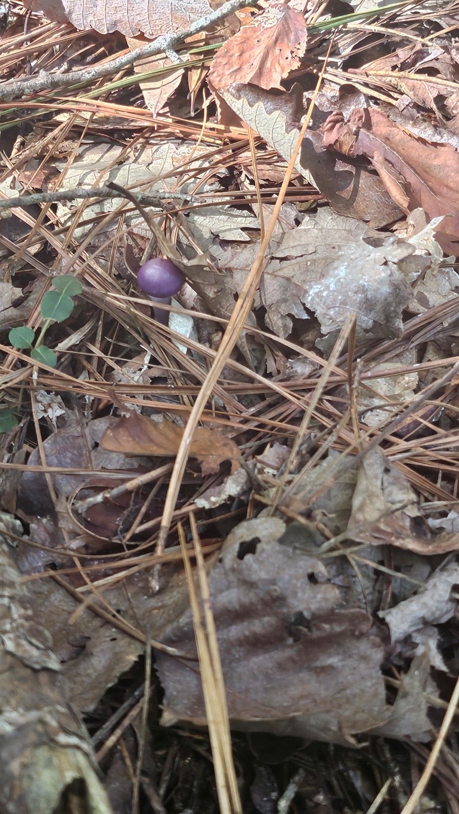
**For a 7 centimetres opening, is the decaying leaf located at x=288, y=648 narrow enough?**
yes

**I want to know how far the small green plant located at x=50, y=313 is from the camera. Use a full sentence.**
The distance from the camera to the small green plant located at x=50, y=313 is 24.8 centimetres.

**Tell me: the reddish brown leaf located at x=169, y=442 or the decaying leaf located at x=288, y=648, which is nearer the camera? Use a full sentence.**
Of the decaying leaf located at x=288, y=648 and the reddish brown leaf located at x=169, y=442, the one nearer the lens is the decaying leaf.

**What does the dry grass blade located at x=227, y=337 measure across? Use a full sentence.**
The width across the dry grass blade located at x=227, y=337 works out to 0.5 centimetres.

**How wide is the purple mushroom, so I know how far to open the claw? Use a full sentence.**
The true width of the purple mushroom is 1.9 centimetres.

